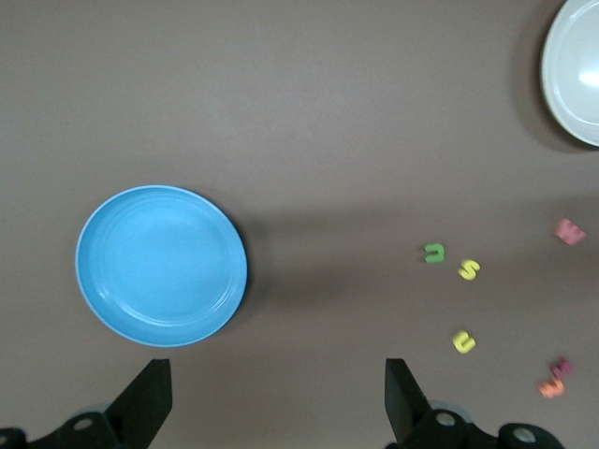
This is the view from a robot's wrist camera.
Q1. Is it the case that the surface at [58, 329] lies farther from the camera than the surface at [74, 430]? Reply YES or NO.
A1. YES

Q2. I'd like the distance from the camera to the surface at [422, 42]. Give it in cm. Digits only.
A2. 41

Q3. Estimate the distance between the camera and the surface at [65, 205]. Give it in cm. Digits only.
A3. 43

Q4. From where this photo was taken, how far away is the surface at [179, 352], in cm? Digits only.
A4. 47

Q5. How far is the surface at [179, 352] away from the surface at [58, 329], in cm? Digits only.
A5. 15

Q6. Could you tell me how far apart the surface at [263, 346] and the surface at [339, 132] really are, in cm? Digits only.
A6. 29

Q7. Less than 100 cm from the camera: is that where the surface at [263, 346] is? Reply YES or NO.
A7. YES

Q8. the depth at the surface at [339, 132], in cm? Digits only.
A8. 43

